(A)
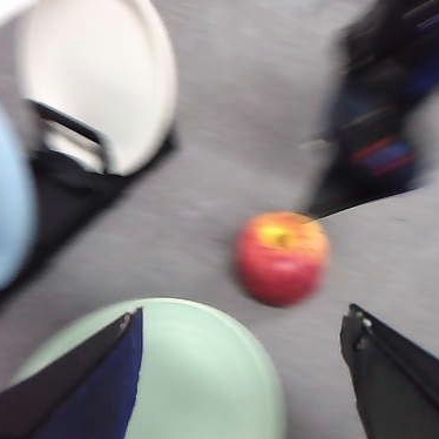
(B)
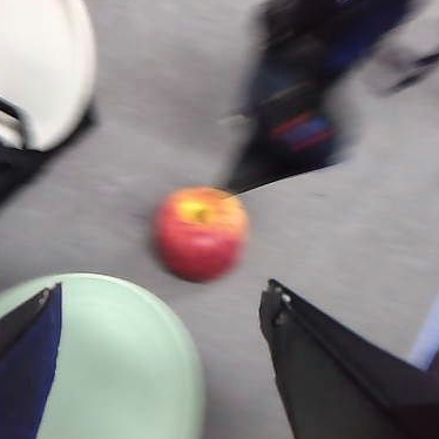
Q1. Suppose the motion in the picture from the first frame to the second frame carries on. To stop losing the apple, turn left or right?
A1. left

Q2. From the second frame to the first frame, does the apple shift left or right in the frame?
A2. right

